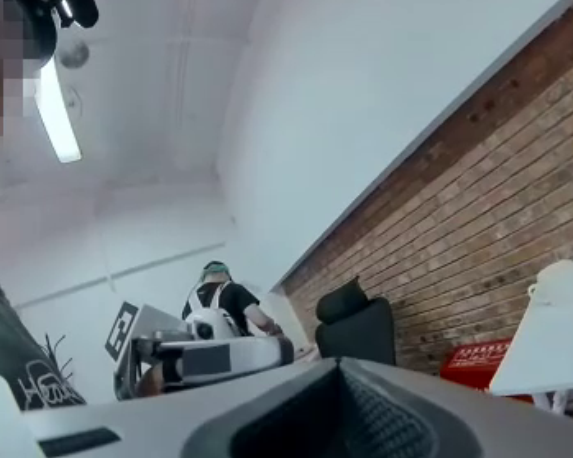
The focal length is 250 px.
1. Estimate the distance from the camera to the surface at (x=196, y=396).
7 centimeters
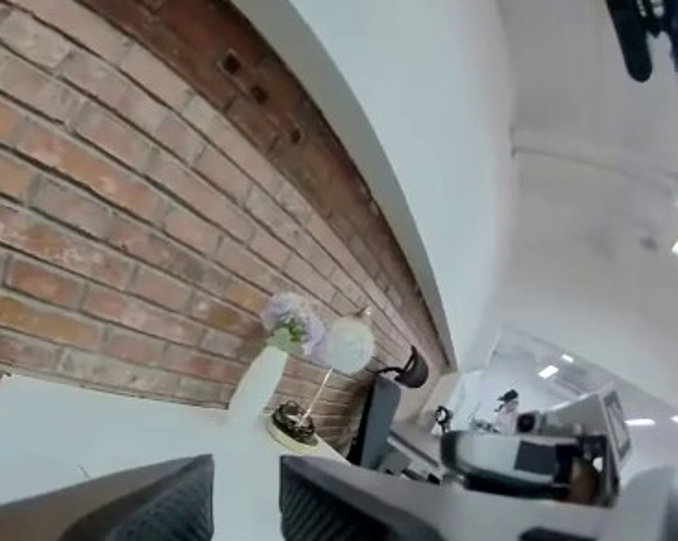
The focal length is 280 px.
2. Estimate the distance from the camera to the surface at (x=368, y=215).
89 centimeters
